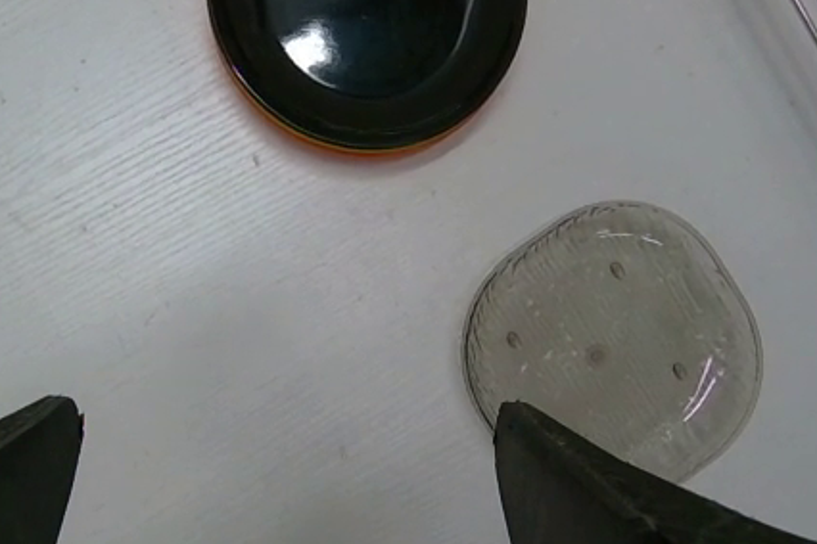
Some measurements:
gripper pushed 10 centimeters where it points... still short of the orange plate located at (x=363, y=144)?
yes
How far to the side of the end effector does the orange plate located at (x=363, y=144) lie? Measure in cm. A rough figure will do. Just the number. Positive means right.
3
